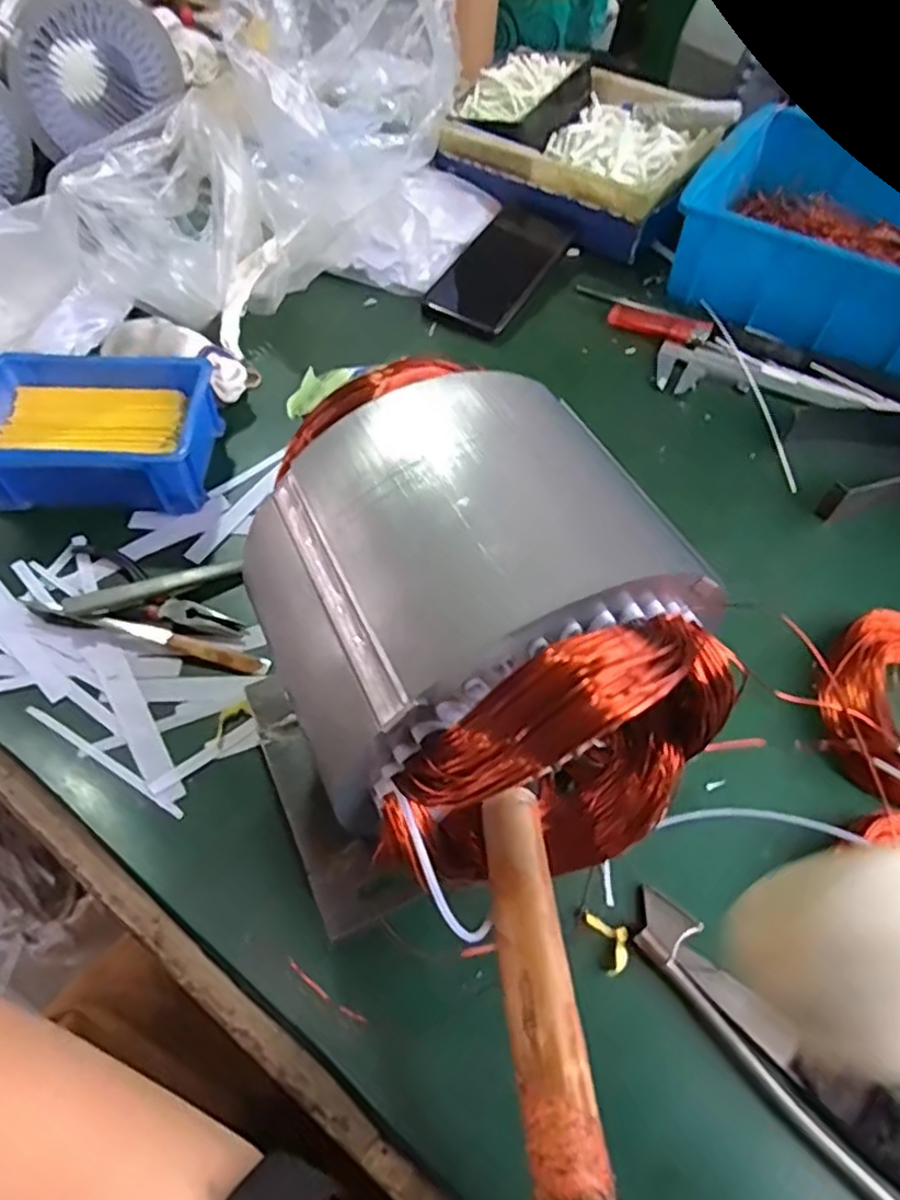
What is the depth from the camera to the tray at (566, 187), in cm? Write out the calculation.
Edge pixels: (450, 118), (665, 234)
Real size parallel to the image plane: about 23.2 cm
Apparent size = sqrt((665 - 450)^2 + (234 - 118)^2) = 244 px
Focal length: about 690 px
Depth = focal length * real size / apparent size = 690 * 23.2 / 244 = 65.6 cm
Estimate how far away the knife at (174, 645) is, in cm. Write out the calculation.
Edge pixels: (86, 618), (268, 671)
Real size parallel to the image plane: about 10.9 cm
Apparent size = sqrt((268 - 86)^2 + (671 - 618)^2) = 190 px
Depth = focal length * real size / apparent size = 690 * 10.9 / 190 = 39.6 cm
